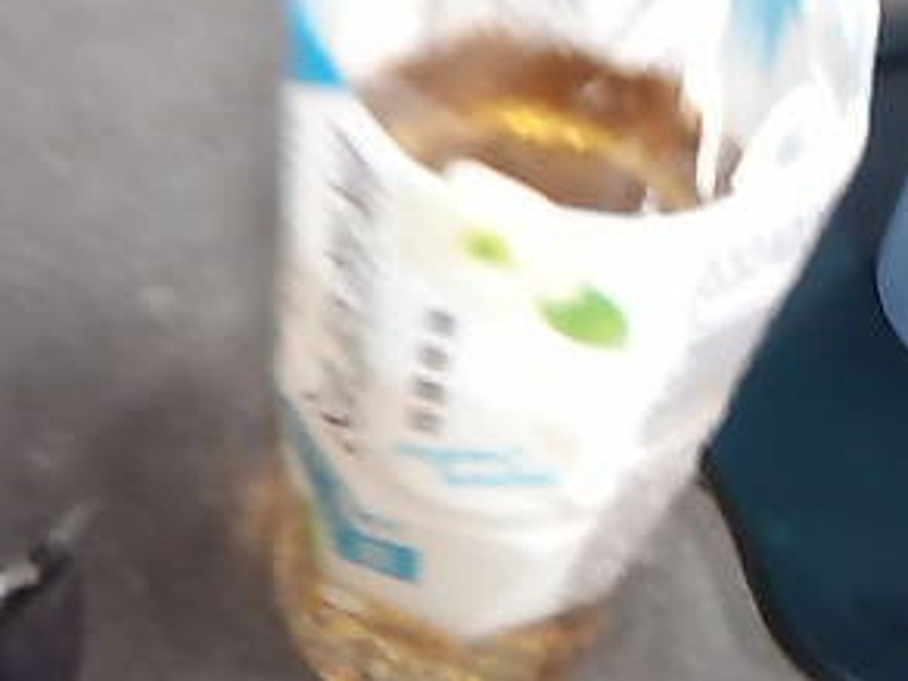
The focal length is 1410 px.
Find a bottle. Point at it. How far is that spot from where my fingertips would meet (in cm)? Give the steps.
Where the fingertips would meet: pixel (581, 577), depth ~ 12.3 cm
Bottle: pixel (586, 20), depth ~ 13.7 cm
Forward = object depth - fingertip depth = 13.7 - 12.3 = 1.4 cm
Right of the fingertips ~ 0.1 cm
Down from the fingertips ~ -5.1 cm
Straight-line distance = sqrt(forward**2 + right**2 + down**2) = sqrt(1.4**2 + 0.1**2 + (-5.1)**2) = 5.3 cm
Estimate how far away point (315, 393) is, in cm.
18.8
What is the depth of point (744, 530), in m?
0.30
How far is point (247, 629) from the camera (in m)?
0.28
